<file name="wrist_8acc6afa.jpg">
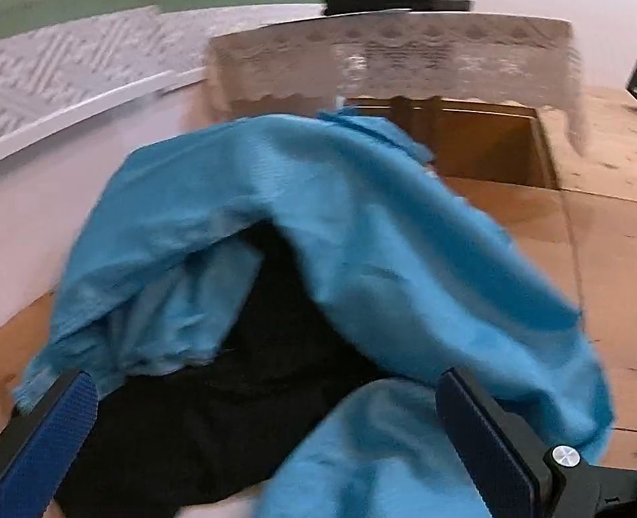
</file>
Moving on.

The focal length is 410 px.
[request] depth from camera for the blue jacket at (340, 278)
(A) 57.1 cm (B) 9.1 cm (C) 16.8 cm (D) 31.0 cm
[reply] D
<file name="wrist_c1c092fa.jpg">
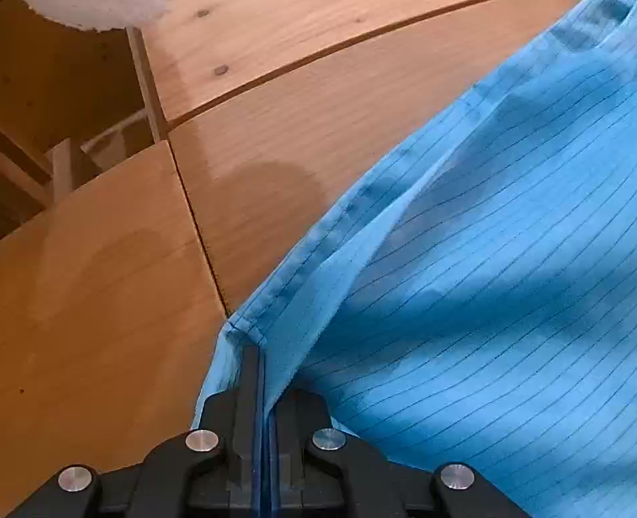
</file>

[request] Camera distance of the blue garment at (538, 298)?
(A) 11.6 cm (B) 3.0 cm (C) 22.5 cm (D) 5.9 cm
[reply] A
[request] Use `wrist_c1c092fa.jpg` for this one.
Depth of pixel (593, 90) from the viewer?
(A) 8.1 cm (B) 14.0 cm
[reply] B
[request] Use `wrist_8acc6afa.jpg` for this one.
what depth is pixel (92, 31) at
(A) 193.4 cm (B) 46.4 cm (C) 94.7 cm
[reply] B
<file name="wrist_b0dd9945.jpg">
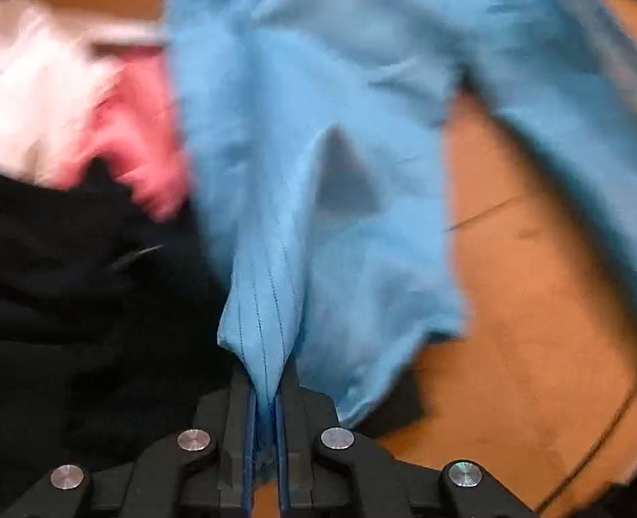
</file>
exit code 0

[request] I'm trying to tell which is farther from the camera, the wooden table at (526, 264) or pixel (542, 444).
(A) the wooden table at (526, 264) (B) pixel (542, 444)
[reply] A
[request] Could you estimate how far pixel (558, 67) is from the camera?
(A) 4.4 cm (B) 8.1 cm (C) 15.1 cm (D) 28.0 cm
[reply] D
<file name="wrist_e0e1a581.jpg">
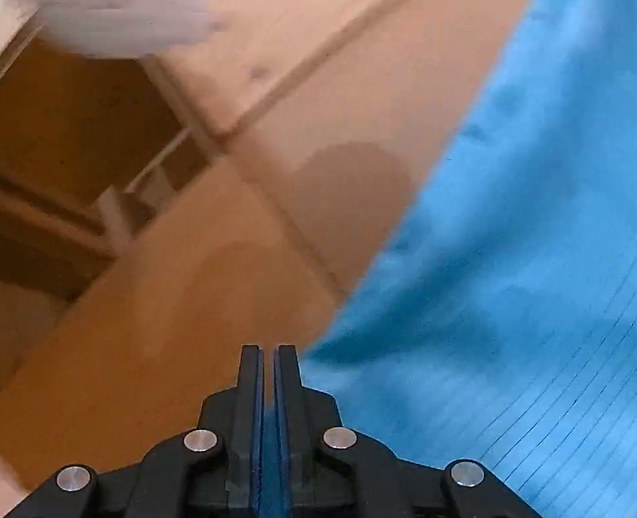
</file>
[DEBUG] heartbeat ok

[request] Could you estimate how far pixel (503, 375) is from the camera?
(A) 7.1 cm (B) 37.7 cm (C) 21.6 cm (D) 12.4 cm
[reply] D
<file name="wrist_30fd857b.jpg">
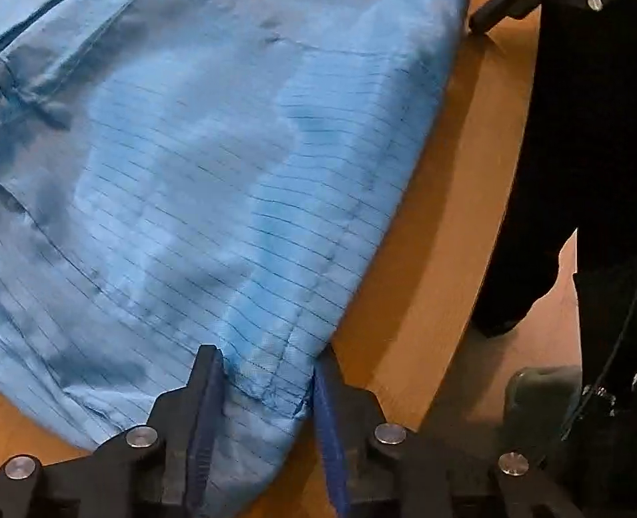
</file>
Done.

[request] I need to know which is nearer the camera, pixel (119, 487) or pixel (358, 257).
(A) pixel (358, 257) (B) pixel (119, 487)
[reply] B
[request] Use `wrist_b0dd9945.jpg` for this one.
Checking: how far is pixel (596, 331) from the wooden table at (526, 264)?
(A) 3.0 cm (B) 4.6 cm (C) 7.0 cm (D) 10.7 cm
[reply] C
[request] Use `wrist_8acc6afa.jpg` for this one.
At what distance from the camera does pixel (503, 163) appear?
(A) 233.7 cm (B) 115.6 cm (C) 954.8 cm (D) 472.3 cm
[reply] B
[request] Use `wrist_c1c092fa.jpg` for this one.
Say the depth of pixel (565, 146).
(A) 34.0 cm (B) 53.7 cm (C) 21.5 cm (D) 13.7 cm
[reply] D
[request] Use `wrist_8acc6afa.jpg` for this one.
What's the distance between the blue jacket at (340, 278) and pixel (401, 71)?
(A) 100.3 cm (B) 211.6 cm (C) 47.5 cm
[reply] C
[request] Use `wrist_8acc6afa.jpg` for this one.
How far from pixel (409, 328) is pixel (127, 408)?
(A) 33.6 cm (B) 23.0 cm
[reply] B
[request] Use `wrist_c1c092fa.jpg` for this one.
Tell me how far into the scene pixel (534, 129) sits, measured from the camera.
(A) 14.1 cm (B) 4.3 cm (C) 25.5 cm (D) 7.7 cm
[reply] A
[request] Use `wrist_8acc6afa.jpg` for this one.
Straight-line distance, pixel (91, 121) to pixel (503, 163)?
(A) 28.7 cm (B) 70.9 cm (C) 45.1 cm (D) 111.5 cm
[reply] D
